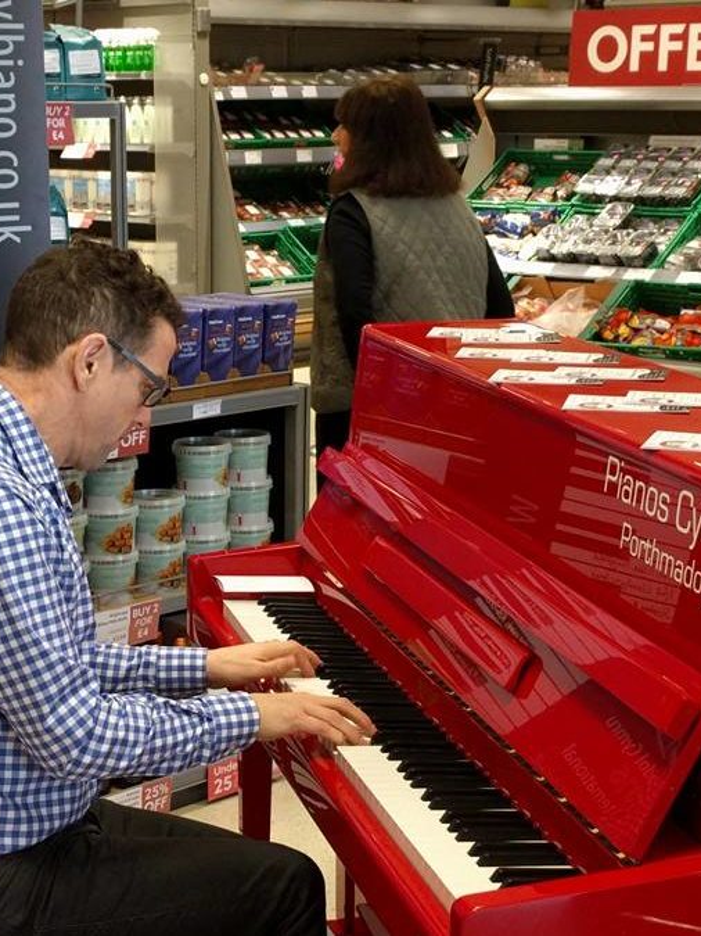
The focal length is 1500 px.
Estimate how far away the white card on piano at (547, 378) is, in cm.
236.5
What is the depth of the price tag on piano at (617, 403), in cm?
216.2
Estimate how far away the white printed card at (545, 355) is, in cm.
259.2
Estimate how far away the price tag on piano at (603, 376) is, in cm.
243.0
